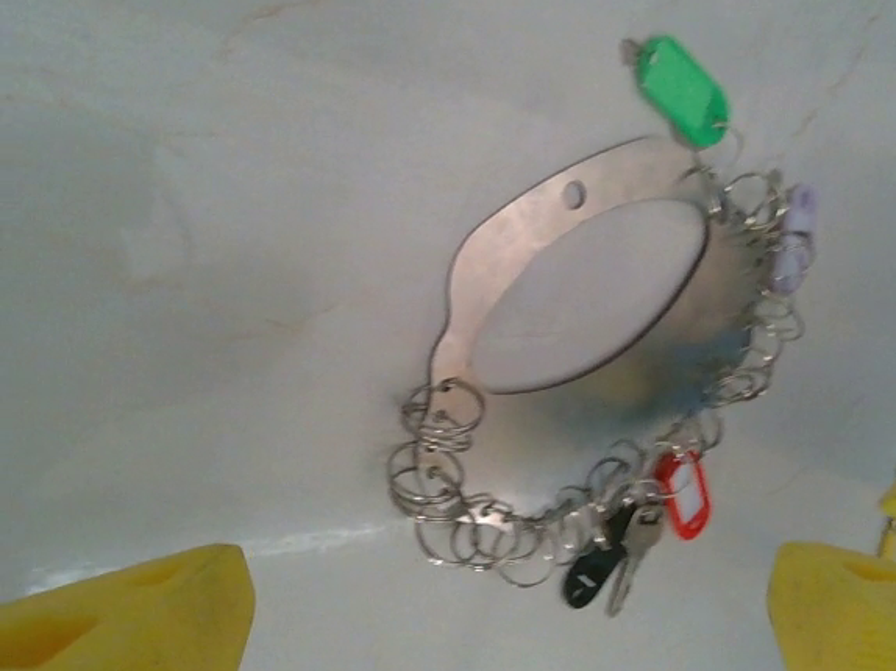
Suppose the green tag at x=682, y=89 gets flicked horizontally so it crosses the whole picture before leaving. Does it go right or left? left
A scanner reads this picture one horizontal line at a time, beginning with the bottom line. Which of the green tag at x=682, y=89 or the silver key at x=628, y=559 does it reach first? the silver key
